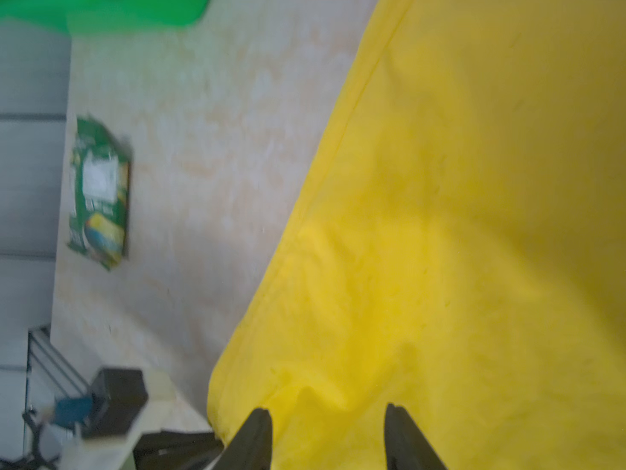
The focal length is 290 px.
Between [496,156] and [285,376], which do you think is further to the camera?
[285,376]

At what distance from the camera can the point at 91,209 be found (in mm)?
390

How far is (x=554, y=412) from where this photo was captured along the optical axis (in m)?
0.129

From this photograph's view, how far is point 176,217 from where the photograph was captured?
0.342 m

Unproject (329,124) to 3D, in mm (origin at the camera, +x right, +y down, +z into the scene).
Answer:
(13, -77, 219)

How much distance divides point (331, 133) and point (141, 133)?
0.283 m

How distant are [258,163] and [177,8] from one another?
0.147m

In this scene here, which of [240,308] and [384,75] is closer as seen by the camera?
[384,75]

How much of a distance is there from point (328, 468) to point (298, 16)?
0.332 m

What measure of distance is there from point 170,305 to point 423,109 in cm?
33.4

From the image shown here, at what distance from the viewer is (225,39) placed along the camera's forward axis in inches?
11.56

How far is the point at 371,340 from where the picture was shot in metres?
0.184

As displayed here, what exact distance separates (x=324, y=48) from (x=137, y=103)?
272 mm

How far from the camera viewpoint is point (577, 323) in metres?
0.126

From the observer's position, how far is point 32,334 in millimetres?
555

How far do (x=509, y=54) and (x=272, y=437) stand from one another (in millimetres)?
200

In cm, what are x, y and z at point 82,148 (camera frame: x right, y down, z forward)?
(-30.5, -10.7, 40.3)

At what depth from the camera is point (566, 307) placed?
0.422 feet

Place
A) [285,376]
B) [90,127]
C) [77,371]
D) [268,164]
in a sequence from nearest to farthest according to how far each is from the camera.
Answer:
1. [285,376]
2. [268,164]
3. [90,127]
4. [77,371]

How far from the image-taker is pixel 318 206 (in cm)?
21.0

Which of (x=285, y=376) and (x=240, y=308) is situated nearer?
(x=285, y=376)

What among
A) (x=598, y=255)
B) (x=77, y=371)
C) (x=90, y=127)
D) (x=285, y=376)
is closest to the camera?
(x=598, y=255)

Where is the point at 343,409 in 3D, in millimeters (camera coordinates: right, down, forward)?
(22, 115, 198)
